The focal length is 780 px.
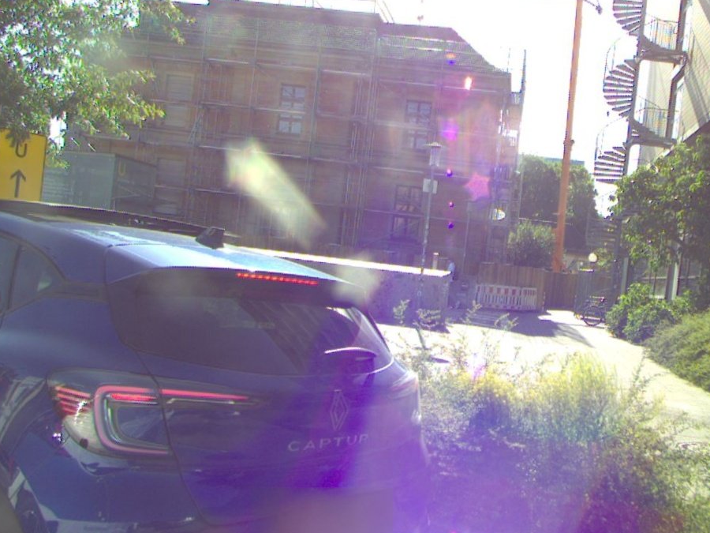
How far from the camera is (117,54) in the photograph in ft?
35.8

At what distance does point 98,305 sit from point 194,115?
39572 mm

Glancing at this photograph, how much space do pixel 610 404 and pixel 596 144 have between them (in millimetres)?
30952

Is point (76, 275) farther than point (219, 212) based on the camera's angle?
No

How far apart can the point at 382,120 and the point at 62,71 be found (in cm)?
2836

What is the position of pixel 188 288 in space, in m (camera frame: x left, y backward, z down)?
(0.52, -2.55, 0.07)

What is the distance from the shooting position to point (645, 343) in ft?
68.3

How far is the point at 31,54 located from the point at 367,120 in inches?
1061

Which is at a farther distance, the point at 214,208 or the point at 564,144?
the point at 564,144

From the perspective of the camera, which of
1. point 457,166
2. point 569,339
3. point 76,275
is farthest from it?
point 457,166

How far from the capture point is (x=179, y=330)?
2.44 meters

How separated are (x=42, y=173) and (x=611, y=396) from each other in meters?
8.18

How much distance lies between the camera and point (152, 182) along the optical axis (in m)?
33.8

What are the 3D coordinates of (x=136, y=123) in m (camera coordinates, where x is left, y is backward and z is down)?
(2.83, -10.74, -1.81)

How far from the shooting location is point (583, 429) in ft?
16.0

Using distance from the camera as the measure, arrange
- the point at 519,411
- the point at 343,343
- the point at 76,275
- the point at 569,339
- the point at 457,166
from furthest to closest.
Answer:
the point at 457,166 > the point at 569,339 > the point at 519,411 > the point at 343,343 > the point at 76,275

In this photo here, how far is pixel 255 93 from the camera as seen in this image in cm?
3922

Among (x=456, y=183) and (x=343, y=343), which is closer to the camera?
(x=343, y=343)

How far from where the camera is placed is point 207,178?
40401mm

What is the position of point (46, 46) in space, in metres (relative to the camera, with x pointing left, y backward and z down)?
(3.93, -10.64, -2.72)

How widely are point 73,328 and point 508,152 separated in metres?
39.2

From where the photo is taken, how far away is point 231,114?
129 feet

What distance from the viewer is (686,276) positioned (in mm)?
28016
